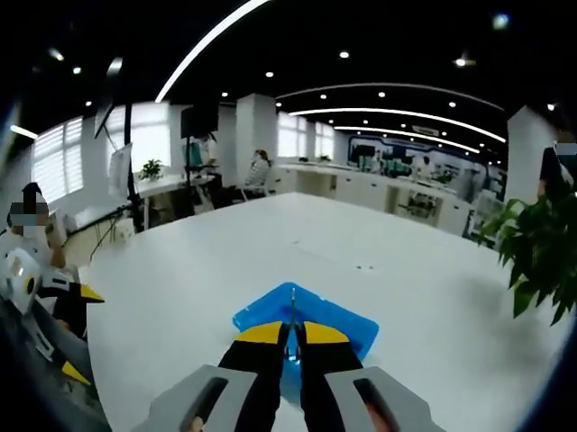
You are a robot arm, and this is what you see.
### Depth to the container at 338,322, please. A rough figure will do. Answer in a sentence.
In this image, the depth of the container at 338,322 is roughly 26 cm.

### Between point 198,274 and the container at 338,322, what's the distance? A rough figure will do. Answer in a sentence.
In the real scene, point 198,274 and the container at 338,322 are separated by 31 cm, point to point.

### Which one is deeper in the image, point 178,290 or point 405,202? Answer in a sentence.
Of the two, point 405,202 and point 178,290, the farther is point 405,202.

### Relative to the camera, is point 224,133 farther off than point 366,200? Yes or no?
yes

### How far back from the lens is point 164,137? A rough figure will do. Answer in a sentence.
From the viewpoint of this photo, point 164,137 is 321 cm away.

